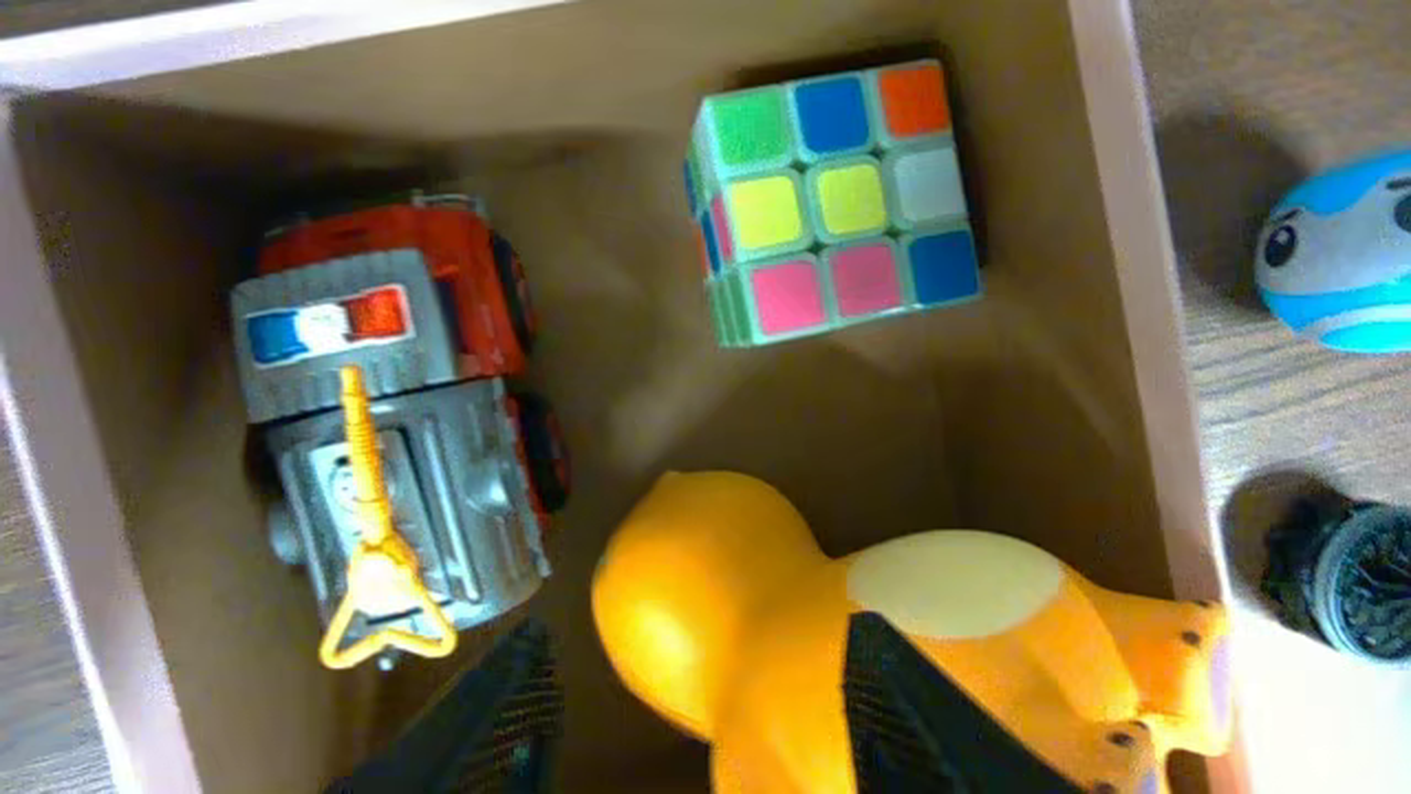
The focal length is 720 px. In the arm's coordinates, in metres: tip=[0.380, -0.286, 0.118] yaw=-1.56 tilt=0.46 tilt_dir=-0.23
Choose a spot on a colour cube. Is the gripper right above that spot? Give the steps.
Colour cube: at (834, 199)
Going straight down, the gripper lands at: (667, 536)
Gap right in the picture ≈ 0.037 m
Gap up in the picture ≈ 0.079 m
Picture right, in the arm's axes = (cos(yaw), sin(yaw)) = (cos(-1.56), sin(-1.56)) = (0.011, -1.000)
Picture up, in the arm's axes = (-sin(yaw), cos(yaw)) = (1.000, 0.011)
Move = gap right × picture right + gap up × picture up = 0.037 × (0.011, -1.000) + 0.079 × (1.000, 0.011) = (0.079, -0.036) m
New position = tip + move = (0.380, -0.286) + (0.079, -0.036) = (0.459, -0.322) m
Distance to move = √(0.079² + (-0.036)²) = 0.087 m
Lined up (within 0.02 m)? 0.087 ≥ 0.02, so no
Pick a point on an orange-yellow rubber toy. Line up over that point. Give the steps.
Orange-yellow rubber toy: at (748, 618)
Going straight down, the gripper lands at: (667, 536)
Gap right in the picture ≈ 0.017 m
Gap up in the picture ≈ -0.015 m
Picture right, in the arm's axes = (cos(yaw), sin(yaw)) = (cos(-1.56), sin(-1.56)) = (0.011, -1.000)
Picture up, in the arm's axes = (-sin(yaw), cos(yaw)) = (1.000, 0.011)
Move = gap right × picture right + gap up × picture up = 0.017 × (0.011, -1.000) + (-0.015) × (1.000, 0.011) = (-0.015, -0.017) m
New position = tip + move = (0.380, -0.286) + (-0.015, -0.017) = (0.365, -0.303) m
Distance to move = √((-0.015)² + (-0.017)²) = 0.023 m
Already lined up (within 0.02 m)? 0.023 ≥ 0.02, so no
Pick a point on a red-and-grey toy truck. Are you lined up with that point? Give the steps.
Red-and-grey toy truck: at (397, 420)
Going straight down, the gripper lands at: (667, 536)
Gap right in the picture ≈ -0.055 m
Gap up in the picture ≈ 0.029 m
Picture right, in the arm's axes = (cos(yaw), sin(yaw)) = (cos(-1.56), sin(-1.56)) = (0.011, -1.000)
Picture up, in the arm's axes = (-sin(yaw), cos(yaw)) = (1.000, 0.011)
Move = gap right × picture right + gap up × picture up = -0.055 × (0.011, -1.000) + 0.029 × (1.000, 0.011) = (0.028, 0.055) m
New position = tip + move = (0.380, -0.286) + (0.028, 0.055) = (0.408, -0.231) m
Distance to move = √(0.028² + 0.055²) = 0.062 m
Lined up (within 0.02 m)? 0.062 ≥ 0.02, so no
